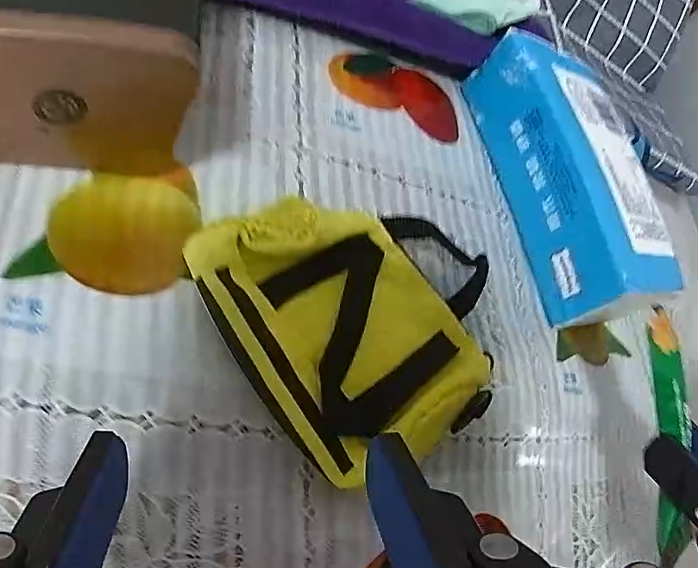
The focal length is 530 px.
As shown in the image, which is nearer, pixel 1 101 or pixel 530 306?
pixel 1 101

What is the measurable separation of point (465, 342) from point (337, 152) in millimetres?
104

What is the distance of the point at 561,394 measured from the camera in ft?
0.824

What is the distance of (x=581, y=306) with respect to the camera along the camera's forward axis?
24.6cm

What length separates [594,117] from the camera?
0.882ft

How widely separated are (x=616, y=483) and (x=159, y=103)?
0.286m

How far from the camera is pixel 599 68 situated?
0.451 m

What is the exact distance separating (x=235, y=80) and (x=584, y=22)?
39.1 cm

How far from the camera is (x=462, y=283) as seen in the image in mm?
243

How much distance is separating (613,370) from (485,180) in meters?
0.133

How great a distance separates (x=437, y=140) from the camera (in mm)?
279

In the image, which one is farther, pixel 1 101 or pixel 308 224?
pixel 308 224

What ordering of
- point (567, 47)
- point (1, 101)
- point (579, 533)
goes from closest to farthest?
point (1, 101), point (579, 533), point (567, 47)

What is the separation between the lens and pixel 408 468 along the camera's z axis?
10.2 cm

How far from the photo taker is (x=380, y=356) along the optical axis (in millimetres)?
176

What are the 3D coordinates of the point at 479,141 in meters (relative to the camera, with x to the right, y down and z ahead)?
(0.079, -0.083, 0.300)

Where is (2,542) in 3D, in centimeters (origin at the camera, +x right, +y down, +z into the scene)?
(-5.3, 4.1, 6.3)

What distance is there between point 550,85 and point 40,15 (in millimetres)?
242

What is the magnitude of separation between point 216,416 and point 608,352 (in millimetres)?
237

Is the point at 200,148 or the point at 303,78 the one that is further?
the point at 303,78

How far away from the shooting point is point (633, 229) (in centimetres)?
24.2

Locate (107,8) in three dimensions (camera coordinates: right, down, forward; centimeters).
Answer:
(-6.6, -8.1, 12.7)

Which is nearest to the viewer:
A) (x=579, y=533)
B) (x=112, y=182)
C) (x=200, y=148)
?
(x=112, y=182)
